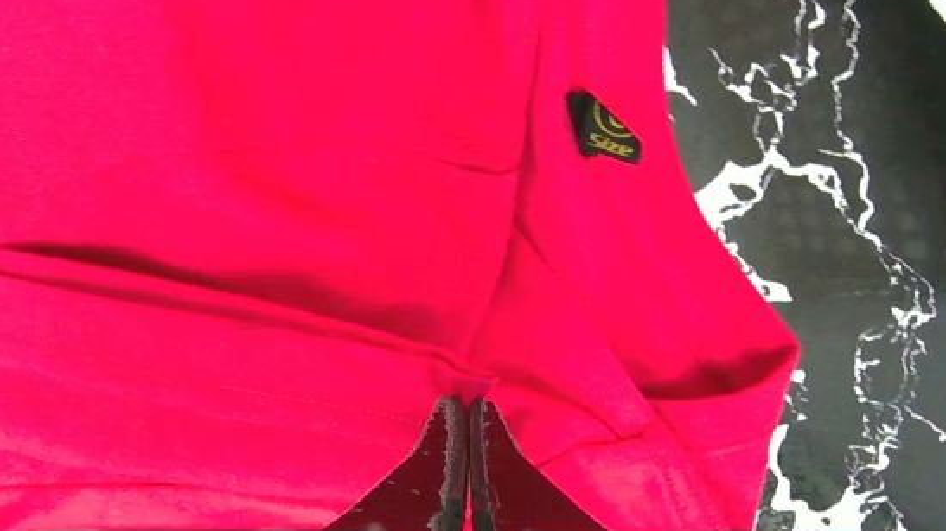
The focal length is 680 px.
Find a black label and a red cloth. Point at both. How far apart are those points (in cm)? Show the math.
Black label: pixel (600, 132), depth ≈ 16.1 cm
Red cloth: pixel (258, 161), depth ≈ 15.3 cm
Gap in the image plane ≈ 8.0 cm
Depth gap = 16.1 - 15.3 = 0.8 cm
Distance = √(gap in the image plane² + depth gap²) = √(8.0² + 0.8²) = 8.0 cm
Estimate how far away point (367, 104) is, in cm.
15.3
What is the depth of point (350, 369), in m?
0.164
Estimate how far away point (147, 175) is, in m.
0.149
